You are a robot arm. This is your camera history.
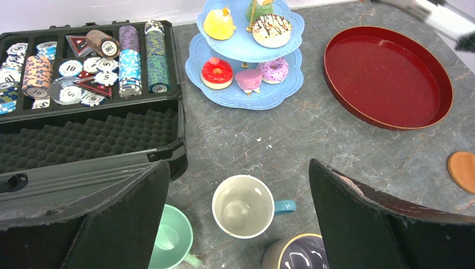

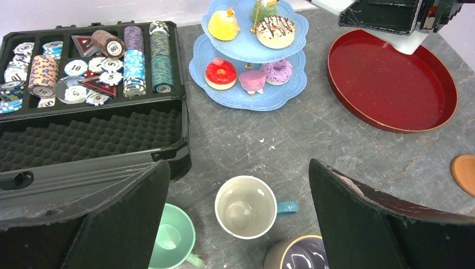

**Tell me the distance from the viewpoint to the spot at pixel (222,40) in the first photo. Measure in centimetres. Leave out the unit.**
43.5

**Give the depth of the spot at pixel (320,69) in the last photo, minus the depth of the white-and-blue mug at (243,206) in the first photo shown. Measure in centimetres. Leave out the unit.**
16.3

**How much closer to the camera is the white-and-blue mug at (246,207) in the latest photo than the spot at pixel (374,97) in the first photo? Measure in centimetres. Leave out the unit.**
13.2

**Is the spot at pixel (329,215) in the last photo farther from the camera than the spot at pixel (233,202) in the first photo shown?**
no

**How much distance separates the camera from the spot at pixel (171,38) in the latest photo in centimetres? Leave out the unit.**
50.8

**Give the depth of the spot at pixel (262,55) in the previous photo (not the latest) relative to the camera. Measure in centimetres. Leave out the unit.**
42.5

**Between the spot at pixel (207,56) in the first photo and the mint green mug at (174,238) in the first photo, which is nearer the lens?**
mint green mug at (174,238) in the first photo

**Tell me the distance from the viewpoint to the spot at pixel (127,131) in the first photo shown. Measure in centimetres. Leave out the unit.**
39.9

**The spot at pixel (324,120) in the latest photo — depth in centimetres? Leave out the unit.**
50.9

